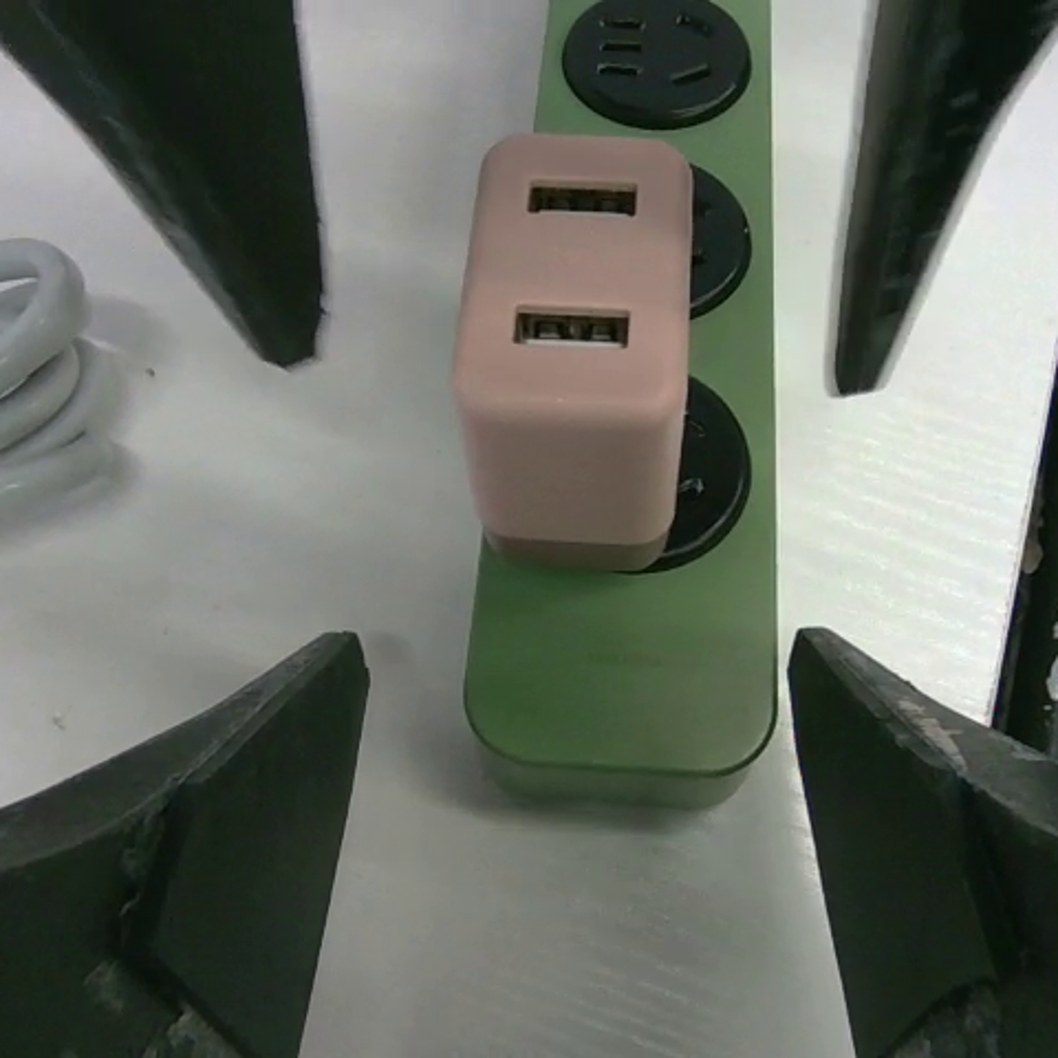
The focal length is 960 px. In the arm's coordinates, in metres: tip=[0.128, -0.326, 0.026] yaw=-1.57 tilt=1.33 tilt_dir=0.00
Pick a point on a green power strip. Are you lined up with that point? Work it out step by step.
Green power strip: pixel (624, 660)
Where the gripper would land if lowered vertically: (577, 651)
Offset right in the image ≈ 0.007 m
Offset up in the image ≈ -0.005 m
Image right, in the arm's axes = (cos(yaw), sin(yaw)) = (cos(-1.57), sin(-1.57)) = (0.001, -1.000)
Image up, in the arm's axes = (-sin(yaw), cos(yaw)) = (1.000, 0.001)
Move = offset right · image right + offset up · image up = 0.007 · (0.001, -1.000) + (-0.005) · (1.000, 0.001) = (-0.005, -0.007) m
Target = tip + move = (0.128, -0.326) + (-0.005, -0.007) = (0.123, -0.333) m
Distance to move = √((-0.005)² + (-0.007)²) = 0.009 m
Lined up (within 0.02 m)? 0.009 < 0.02, so yes
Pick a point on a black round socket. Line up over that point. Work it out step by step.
Black round socket: pixel (655, 54)
Where the gripper would land if lowered vertically: (577, 651)
Offset right in the image ≈ 0.017 m
Offset up in the image ≈ 0.116 m
Image right, in the arm's axes = (cos(yaw), sin(yaw)) = (cos(-1.57), sin(-1.57)) = (0.001, -1.000)
Image up, in the arm's axes = (-sin(yaw), cos(yaw)) = (1.000, 0.001)
Move = offset right · image right + offset up · image up = 0.017 · (0.001, -1.000) + 0.116 · (1.000, 0.001) = (0.116, -0.017) m
Target = tip + move = (0.128, -0.326) + (0.116, -0.017) = (0.244, -0.343) m
Distance to move = √(0.116² + (-0.017)²) = 0.117 m
Lined up to begin with (within 0.02 m)? 0.117 ≥ 0.02, so no
